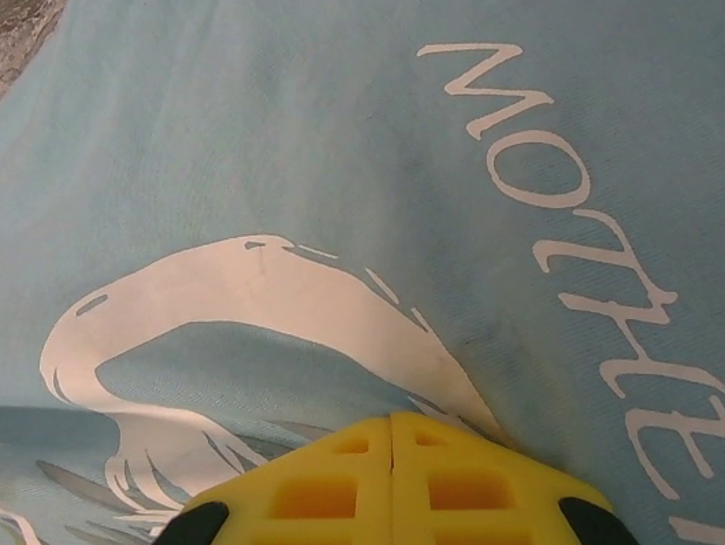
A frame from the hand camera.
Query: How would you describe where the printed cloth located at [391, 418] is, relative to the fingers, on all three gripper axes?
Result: 0.0cm to the left, 0.7cm up, 0.1cm back
